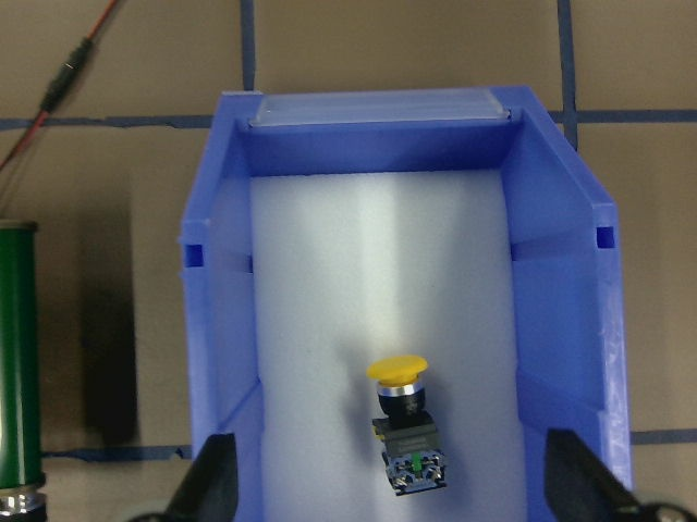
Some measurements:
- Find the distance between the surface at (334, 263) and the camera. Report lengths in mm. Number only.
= 343
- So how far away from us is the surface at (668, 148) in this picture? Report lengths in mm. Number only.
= 381
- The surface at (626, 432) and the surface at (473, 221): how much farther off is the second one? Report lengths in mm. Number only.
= 109
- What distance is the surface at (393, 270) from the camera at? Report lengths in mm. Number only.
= 343
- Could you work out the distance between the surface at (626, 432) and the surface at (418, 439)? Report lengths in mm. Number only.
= 115
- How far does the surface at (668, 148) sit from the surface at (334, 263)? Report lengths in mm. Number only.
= 268
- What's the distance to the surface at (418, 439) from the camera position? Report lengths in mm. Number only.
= 304
